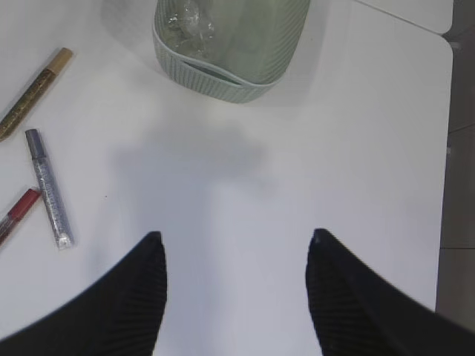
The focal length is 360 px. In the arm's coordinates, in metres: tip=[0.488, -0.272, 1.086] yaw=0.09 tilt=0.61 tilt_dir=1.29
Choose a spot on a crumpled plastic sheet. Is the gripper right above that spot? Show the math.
Crumpled plastic sheet: at (186, 22)
Going straight down, the gripper lands at: (165, 221)
Gap right in the image ≈ 0.019 m
Gap up in the image ≈ 0.229 m
Image right, in the arm's axes = (cos(yaw), sin(yaw)) = (cos(0.09), sin(0.09)) = (0.996, 0.090)
Image up, in the arm's axes = (-sin(yaw), cos(yaw)) = (-0.090, 0.996)
Move = gap right × image right + gap up × image up = 0.019 × (0.996, 0.090) + 0.229 × (-0.090, 0.996) = (-0.002, 0.230) m
Goal = tip + move = (0.488, -0.272) + (-0.002, 0.230) = (0.486, -0.042) m
Distance to move = √((-0.002)² + 0.230²) = 0.230 m
Lined up (within 0.02 m)? 0.230 ≥ 0.02, so no
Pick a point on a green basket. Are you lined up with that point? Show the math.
Green basket: at (231, 44)
Going straight down, the gripper lands at: (165, 221)
Gap right in the image ≈ 0.079 m
Gap up in the image ≈ 0.223 m
Image right, in the arm's axes = (cos(yaw), sin(yaw)) = (cos(0.09), sin(0.09)) = (0.996, 0.090)
Image up, in the arm's axes = (-sin(yaw), cos(yaw)) = (-0.090, 0.996)
Move = gap right × image right + gap up × image up = 0.079 × (0.996, 0.090) + 0.223 × (-0.090, 0.996) = (0.059, 0.229) m
Goal = tip + move = (0.488, -0.272) + (0.059, 0.229) = (0.547, -0.043) m
Distance to move = √(0.059² + 0.229²) = 0.236 m
Lined up (within 0.02 m)? 0.236 ≥ 0.02, so no
